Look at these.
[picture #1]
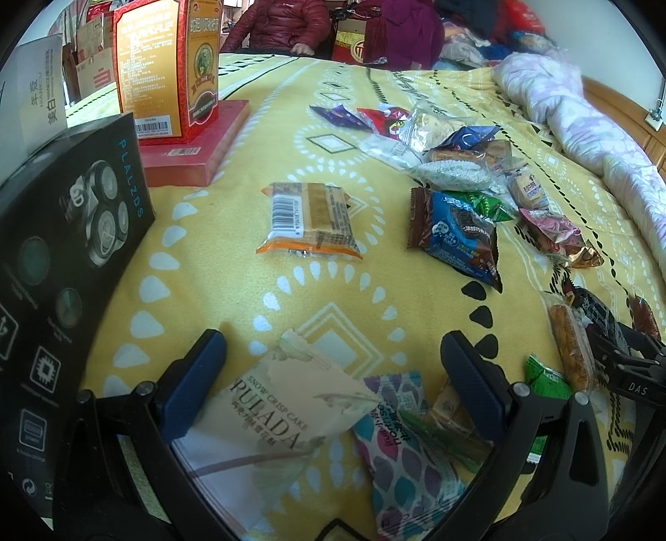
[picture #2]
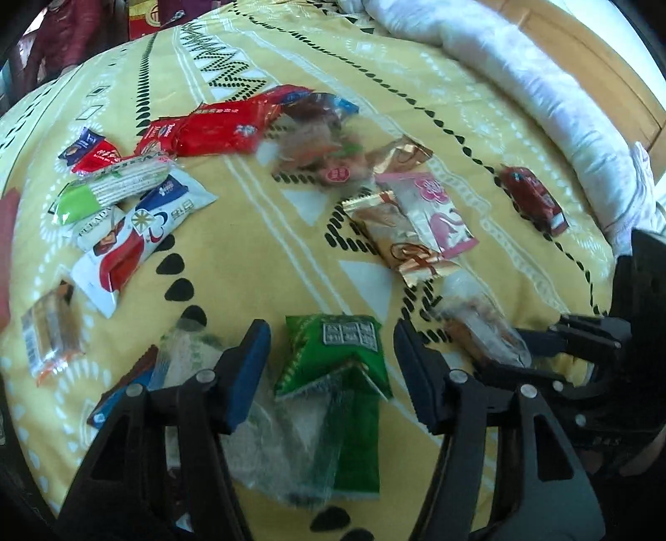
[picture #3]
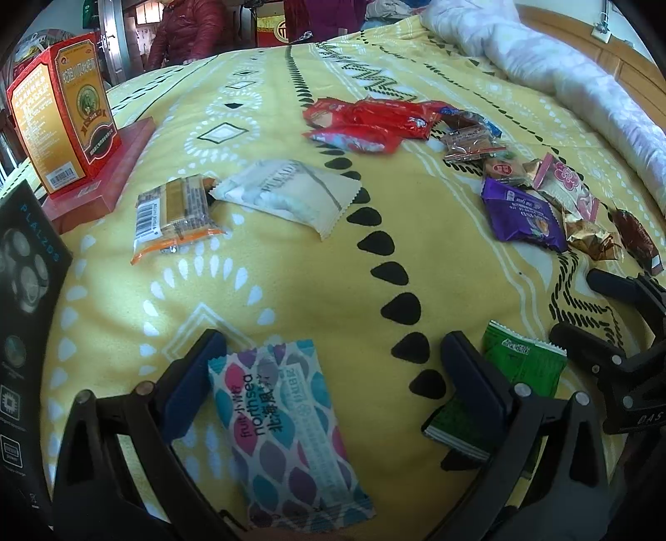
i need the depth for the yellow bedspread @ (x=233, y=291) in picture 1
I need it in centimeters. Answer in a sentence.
The camera's distance to the yellow bedspread @ (x=233, y=291) in picture 1 comes out to 11.2 centimetres.

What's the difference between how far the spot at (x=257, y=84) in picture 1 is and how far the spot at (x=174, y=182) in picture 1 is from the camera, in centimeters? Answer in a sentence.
Subtracting the depth of the spot at (x=174, y=182) in picture 1 from that of the spot at (x=257, y=84) in picture 1 gives 20.4 centimetres.

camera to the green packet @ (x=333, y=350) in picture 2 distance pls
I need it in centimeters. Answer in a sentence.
The green packet @ (x=333, y=350) in picture 2 has a depth from the camera of 9.1 centimetres.

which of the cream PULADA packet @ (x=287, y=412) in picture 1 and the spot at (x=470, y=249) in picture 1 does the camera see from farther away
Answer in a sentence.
Depth comparison of the cream PULADA packet @ (x=287, y=412) in picture 1 and the spot at (x=470, y=249) in picture 1: the farther is the spot at (x=470, y=249) in picture 1.

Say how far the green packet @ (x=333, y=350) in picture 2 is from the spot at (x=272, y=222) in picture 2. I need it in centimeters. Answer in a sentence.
The distance of the green packet @ (x=333, y=350) in picture 2 from the spot at (x=272, y=222) in picture 2 is about 10.0 centimetres.

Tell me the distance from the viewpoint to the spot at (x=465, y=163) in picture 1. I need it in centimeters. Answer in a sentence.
Along the camera's viewing axis, the spot at (x=465, y=163) in picture 1 is 18.5 centimetres out.

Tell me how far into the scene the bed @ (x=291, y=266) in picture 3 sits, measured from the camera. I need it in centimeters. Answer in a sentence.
The image puts the bed @ (x=291, y=266) in picture 3 at a depth of 11.7 centimetres.

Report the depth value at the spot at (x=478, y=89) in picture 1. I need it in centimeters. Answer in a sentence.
The spot at (x=478, y=89) in picture 1 appears at a camera distance of 79.2 centimetres.

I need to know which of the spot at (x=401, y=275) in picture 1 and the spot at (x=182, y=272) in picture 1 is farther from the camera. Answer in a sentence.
Comparing the spot at (x=182, y=272) in picture 1 and the spot at (x=401, y=275) in picture 1, the more distant object is the spot at (x=401, y=275) in picture 1.

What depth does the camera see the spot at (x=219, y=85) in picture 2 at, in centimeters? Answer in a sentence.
From where the picture was taken, the spot at (x=219, y=85) in picture 2 is about 25.0 centimetres away.

